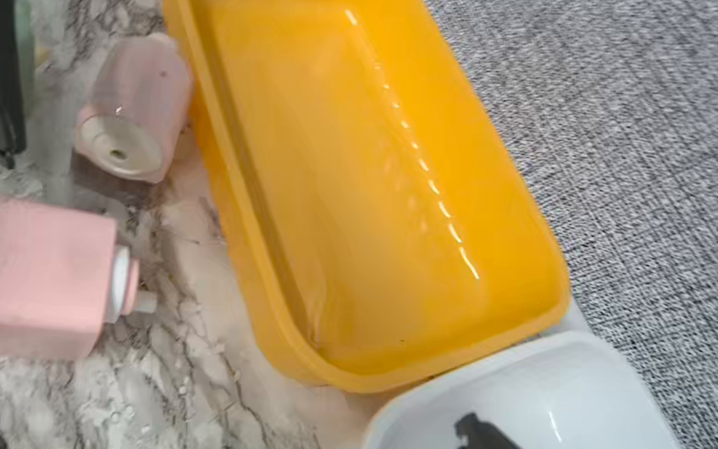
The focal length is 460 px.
Is the spot at pixel (601, 125) at a shallower depth than the spot at pixel (351, 305)? no
How far would I have to move to get from the spot at pixel (601, 125) to the spot at pixel (581, 150) in a straight line? 2.8 cm
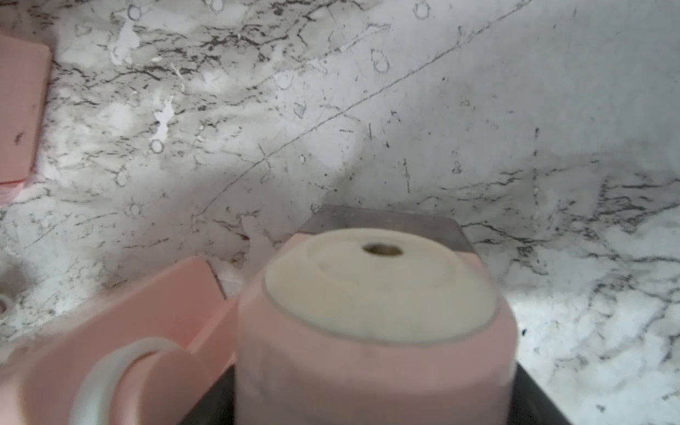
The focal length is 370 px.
Is the spot at pixel (655, 0) at a shallower depth than the spot at pixel (153, 75)? yes
How far would I have to move to get from the spot at pixel (462, 188) to the spot at pixel (221, 232) in a straight line? 9.9 cm
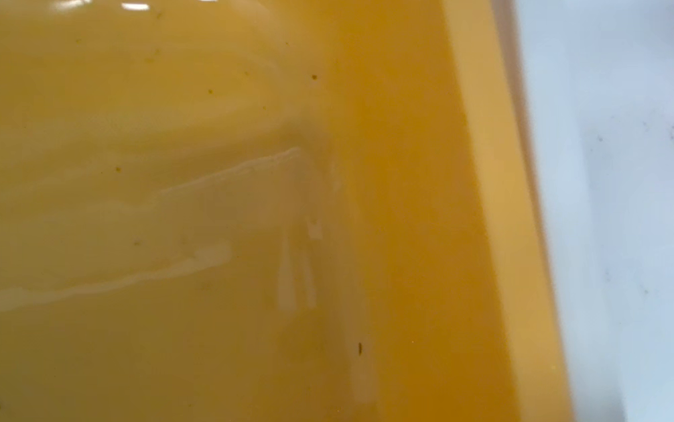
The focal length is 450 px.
How far would I have to move to get from the spot at pixel (150, 155) to the spot at pixel (264, 202) in a straight line? 3.0 cm
